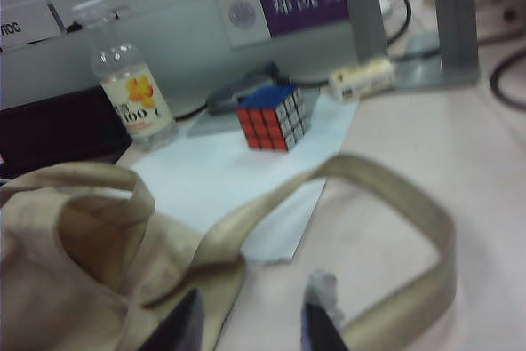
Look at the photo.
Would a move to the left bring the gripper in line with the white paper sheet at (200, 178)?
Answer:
yes
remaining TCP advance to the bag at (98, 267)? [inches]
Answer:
5.8 inches
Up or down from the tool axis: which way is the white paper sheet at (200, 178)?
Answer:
down
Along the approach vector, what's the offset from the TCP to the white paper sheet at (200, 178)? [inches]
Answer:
12.1 inches
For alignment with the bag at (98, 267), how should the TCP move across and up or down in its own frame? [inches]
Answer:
5.5 inches to the left and 6.5 inches down
